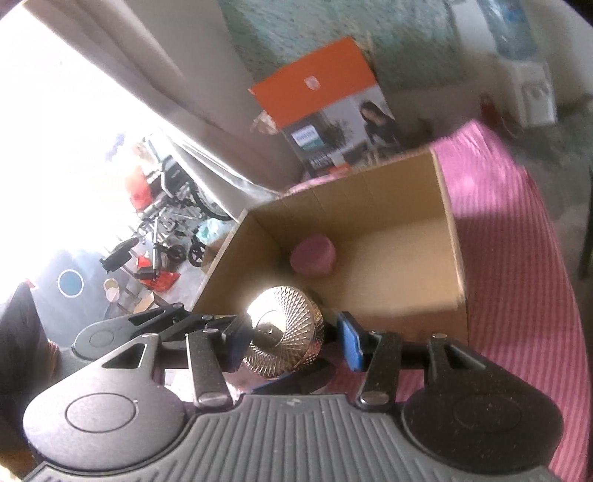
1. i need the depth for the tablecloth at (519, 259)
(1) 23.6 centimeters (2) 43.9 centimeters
(1) 23.6 centimeters
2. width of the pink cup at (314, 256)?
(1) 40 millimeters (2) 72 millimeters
(2) 72 millimeters
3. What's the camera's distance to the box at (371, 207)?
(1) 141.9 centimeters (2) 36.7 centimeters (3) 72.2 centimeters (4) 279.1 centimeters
(2) 36.7 centimeters
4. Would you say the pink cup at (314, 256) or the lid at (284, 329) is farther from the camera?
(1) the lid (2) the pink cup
(2) the pink cup
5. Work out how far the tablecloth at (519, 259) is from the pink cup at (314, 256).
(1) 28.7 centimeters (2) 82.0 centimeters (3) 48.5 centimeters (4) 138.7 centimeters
(1) 28.7 centimeters
